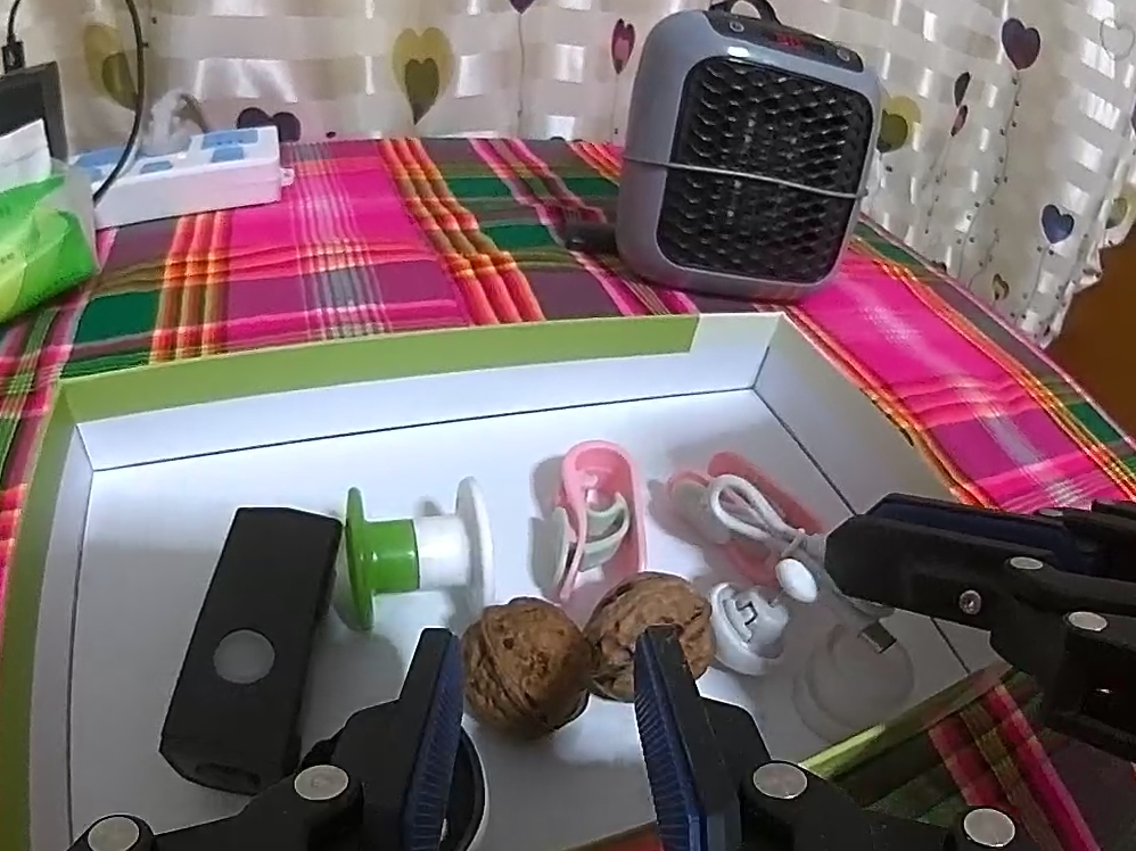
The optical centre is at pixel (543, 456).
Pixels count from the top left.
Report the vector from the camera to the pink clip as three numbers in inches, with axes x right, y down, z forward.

(0.5, 0.5, 7.2)

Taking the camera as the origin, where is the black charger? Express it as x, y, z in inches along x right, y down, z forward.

(-11.1, -7.9, 10.1)

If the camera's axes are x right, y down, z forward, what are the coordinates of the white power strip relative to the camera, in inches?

(-7.4, -6.2, 12.5)

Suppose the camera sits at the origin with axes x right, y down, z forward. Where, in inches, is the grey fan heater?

(3.4, -5.0, 10.9)

